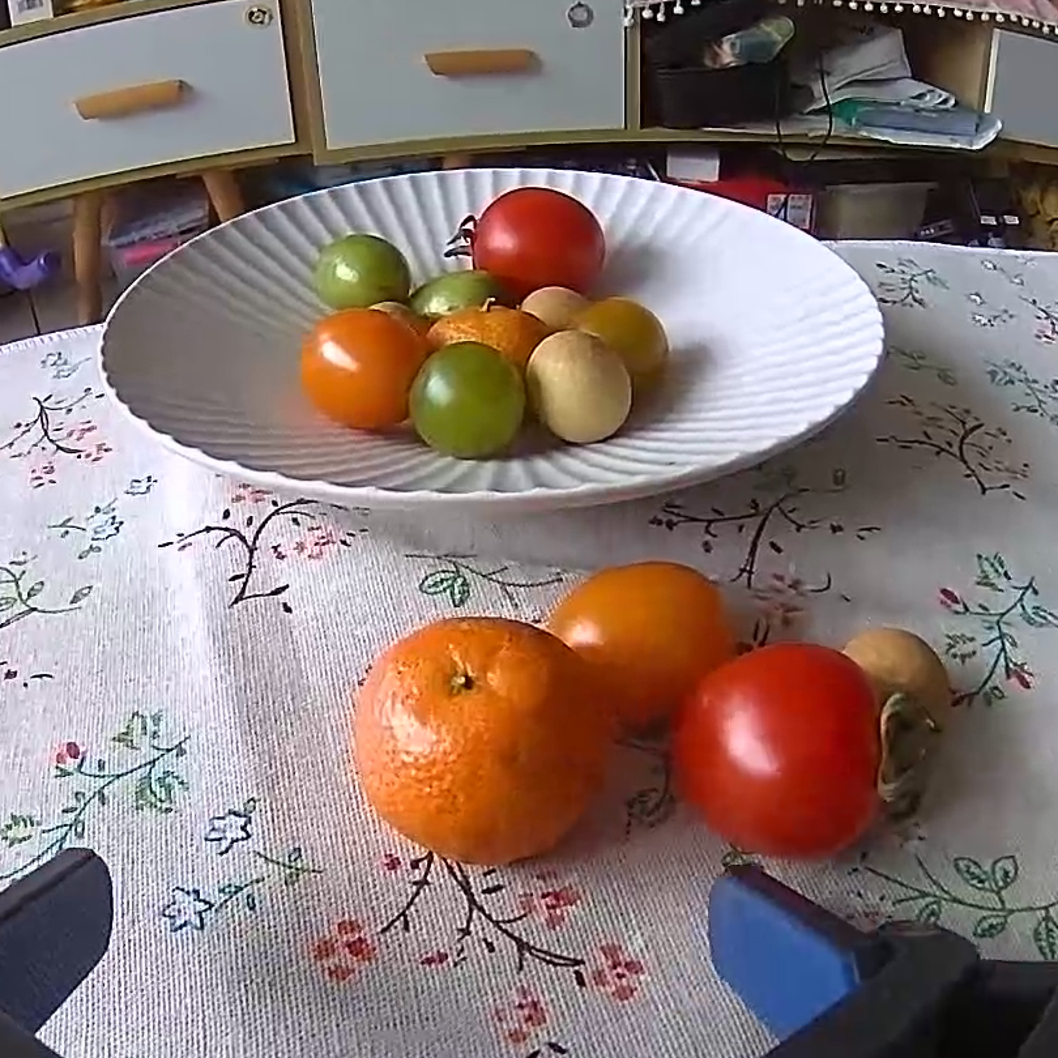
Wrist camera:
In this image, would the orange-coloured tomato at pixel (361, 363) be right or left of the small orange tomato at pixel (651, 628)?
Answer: Left
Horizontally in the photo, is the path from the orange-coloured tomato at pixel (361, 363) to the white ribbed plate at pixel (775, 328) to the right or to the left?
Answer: Right
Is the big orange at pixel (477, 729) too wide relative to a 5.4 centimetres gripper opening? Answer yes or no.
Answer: No
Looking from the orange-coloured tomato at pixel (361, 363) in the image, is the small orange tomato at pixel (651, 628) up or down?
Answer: Down
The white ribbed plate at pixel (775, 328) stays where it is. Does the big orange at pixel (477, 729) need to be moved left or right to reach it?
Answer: Right
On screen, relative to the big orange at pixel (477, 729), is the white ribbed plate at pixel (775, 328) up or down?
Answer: Up
